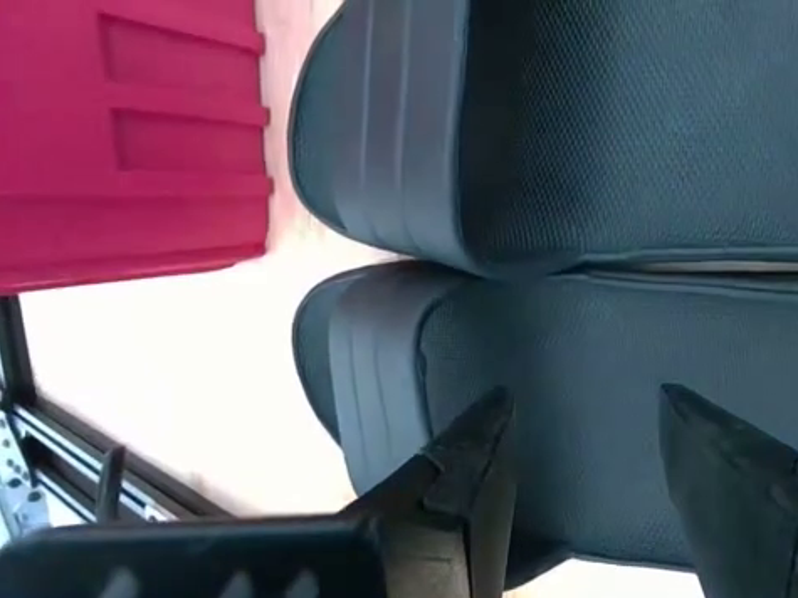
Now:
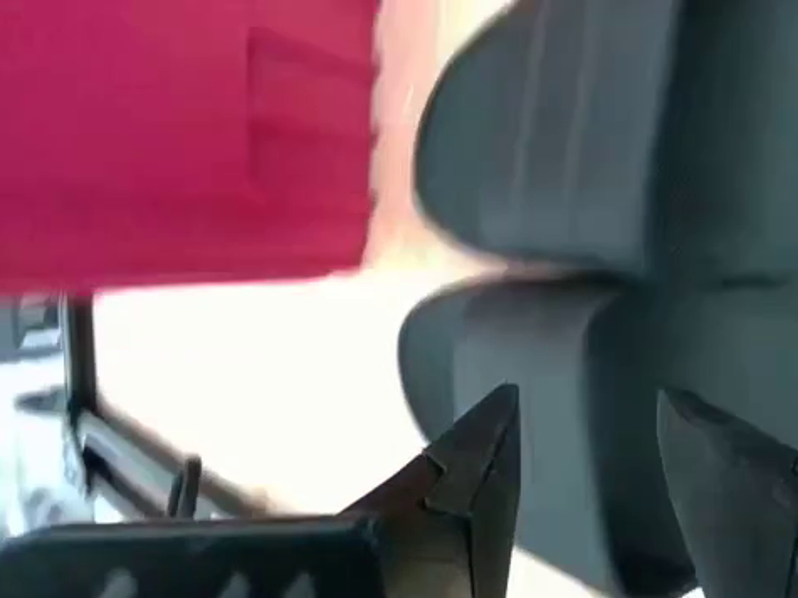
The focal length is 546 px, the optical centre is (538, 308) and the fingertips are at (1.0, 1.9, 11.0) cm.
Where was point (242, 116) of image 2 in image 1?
[105, 105]
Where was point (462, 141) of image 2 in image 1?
[323, 128]
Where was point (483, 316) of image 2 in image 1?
[353, 303]
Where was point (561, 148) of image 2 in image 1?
[391, 138]
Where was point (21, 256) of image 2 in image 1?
out of view
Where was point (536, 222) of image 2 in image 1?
[377, 212]
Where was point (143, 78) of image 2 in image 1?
out of view
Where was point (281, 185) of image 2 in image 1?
[163, 176]
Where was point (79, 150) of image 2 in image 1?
out of view
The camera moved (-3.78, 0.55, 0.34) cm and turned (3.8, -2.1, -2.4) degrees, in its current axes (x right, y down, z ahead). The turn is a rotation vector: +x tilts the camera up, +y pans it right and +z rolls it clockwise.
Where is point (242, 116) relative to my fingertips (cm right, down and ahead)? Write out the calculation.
Match in image 1: (105, 105)
Lens distortion: small
With the camera's turn undone = (105, 105) rotated by (-3.8, 2.1, 2.4) degrees = (153, 134)
Shift in x = 153 - 242 = -89 px
Pixels from centre = 153 - 538 = -385 px
Depth = (focal length * move right - pixels from centre * move ahead) / shift = (546 * (-3.78) - (-385) * 0.34) / (-89) = (-2063.88 - (-130.9)) / (-89) = -1932.98 / (-89) = 21.7 cm
Right of the camera ~ -11.9 cm
Down from the camera ~ -7.7 cm
Offset = (right, down, depth) - fingertips = (-11.9, -7.7, 21.7) - (1.0, 1.9, 11.0) = (-12.9, -9.6, 10.7) cm
Would the fingertips close on that exact spot? no
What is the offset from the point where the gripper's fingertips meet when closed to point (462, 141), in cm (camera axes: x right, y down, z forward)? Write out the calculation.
Match in image 1: (323, 128)
Lens distortion: small
With the camera's turn undone = (323, 128) rotated by (-3.8, 2.1, 2.4) degrees = (356, 161)
Shift in x = 356 - 462 = -106 px
Pixels from centre = 356 - 538 = -182 px
Depth = (focal length * move right - pixels from centre * move ahead) / shift = (546 * (-3.78) - (-182) * 0.34) / (-106) = (-2063.88 - (-61.88)) / (-106) = -2002 / (-106) = 18.9 cm
Right of the camera = (x - centre x) * depth / focal length = (462 - 538) * 18.9 / 546 = -2.6 cm
Down from the camera = (y - centre y) * depth / focal length = (141 - 308) * 18.9 / 546 = -5.8 cm
Offset = (right, down, depth) - fingertips = (-2.6, -5.8, 18.9) - (1.0, 1.9, 11.0) = (-3.6, -7.7, 7.9) cm
Would the fingertips close on that exact spot? no
